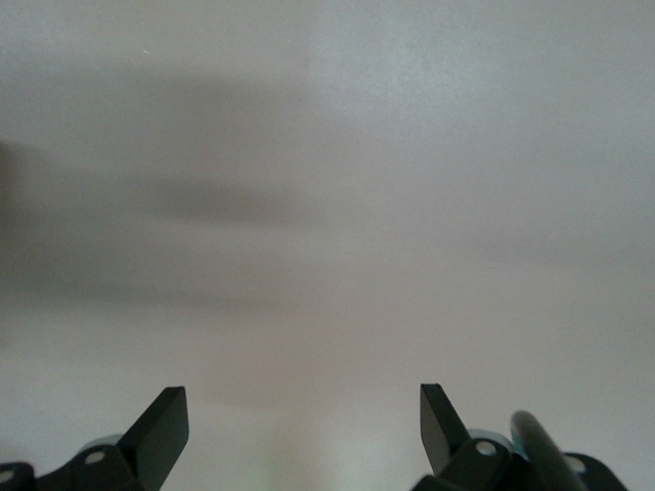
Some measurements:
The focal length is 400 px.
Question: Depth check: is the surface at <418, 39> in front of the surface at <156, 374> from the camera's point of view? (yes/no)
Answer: Yes

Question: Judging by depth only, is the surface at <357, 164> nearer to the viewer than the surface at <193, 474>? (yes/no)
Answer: Yes

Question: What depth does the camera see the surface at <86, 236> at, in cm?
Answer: 42.7

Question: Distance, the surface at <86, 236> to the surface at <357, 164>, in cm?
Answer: 30.3

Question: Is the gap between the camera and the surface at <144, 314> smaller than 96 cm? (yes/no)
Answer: Yes

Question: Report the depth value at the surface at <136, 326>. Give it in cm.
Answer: 47.2

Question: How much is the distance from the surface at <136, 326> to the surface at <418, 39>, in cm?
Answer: 44.1

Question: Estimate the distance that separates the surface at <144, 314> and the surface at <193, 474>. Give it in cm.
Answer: 26.8

